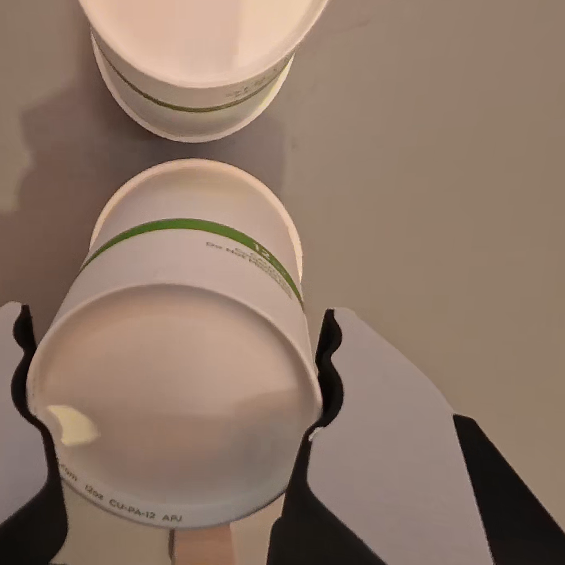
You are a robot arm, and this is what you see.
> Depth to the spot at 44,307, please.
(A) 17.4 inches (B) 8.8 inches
B
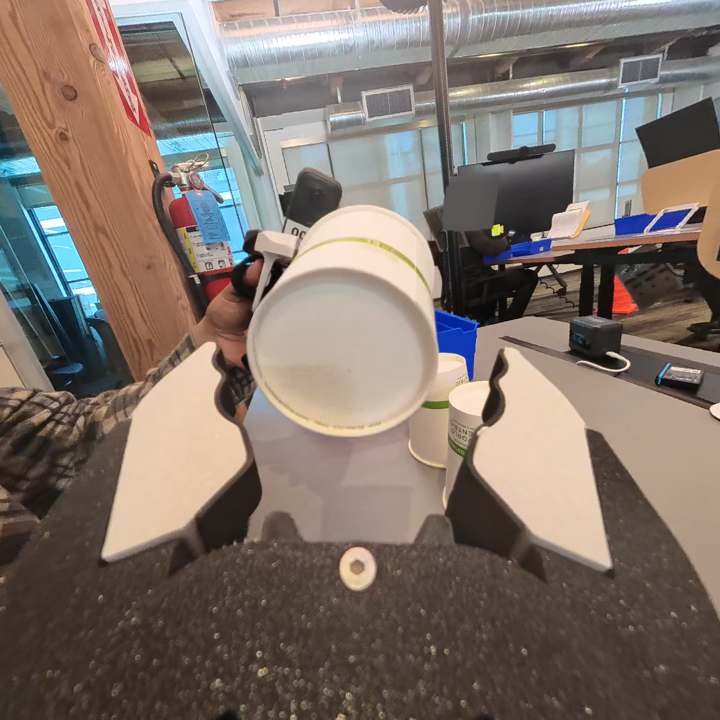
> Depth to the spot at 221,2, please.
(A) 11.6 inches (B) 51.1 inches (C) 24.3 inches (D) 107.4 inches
D
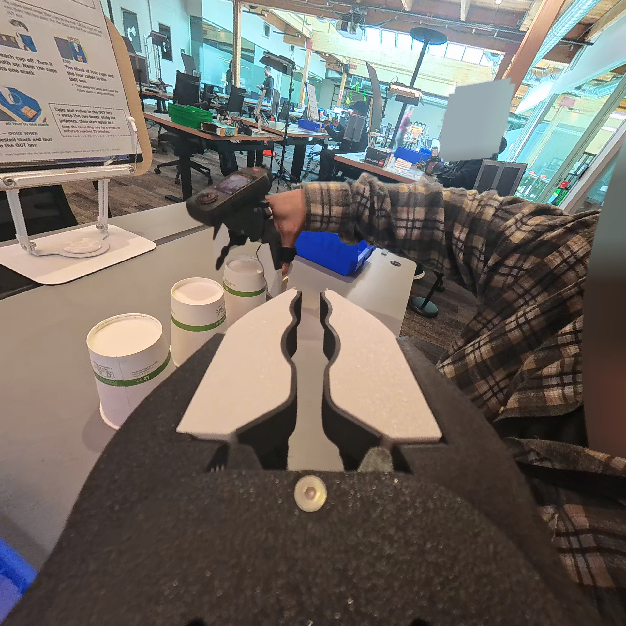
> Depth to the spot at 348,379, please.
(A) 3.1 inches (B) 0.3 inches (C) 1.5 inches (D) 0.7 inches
A
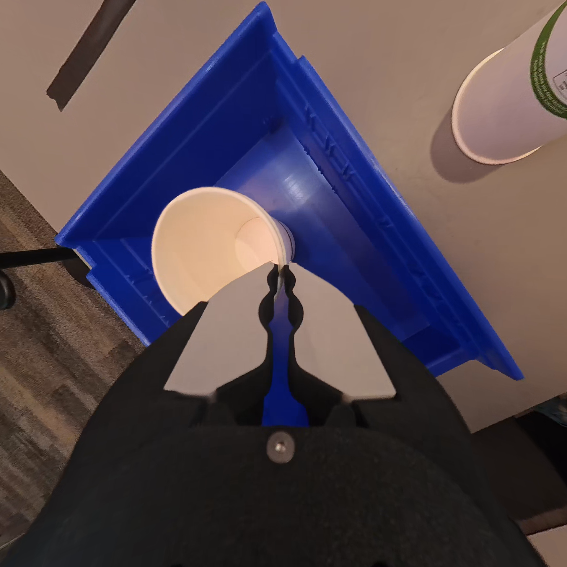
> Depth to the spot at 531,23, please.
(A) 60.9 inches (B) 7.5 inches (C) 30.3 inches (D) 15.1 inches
B
